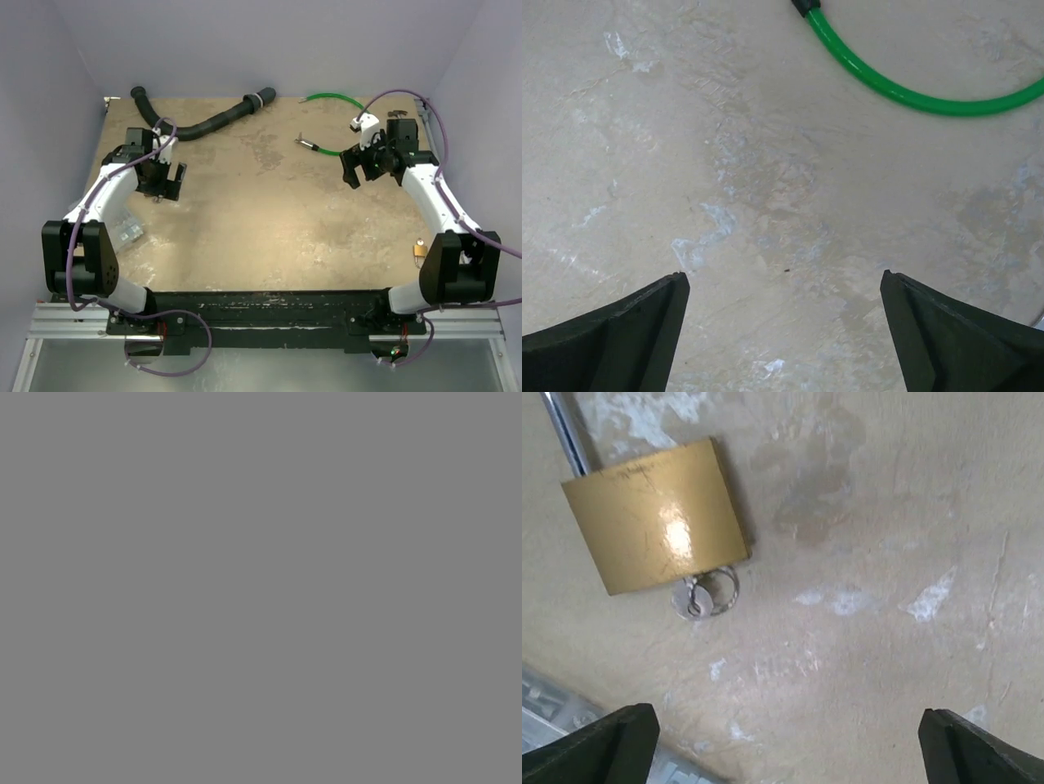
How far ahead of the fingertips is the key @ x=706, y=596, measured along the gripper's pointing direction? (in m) 0.075 metres along the approach axis.
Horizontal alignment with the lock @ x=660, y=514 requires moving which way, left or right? Left, I think.
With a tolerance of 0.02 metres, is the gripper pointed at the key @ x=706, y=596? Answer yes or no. No
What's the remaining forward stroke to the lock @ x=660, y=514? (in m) Approx. 0.085 metres.
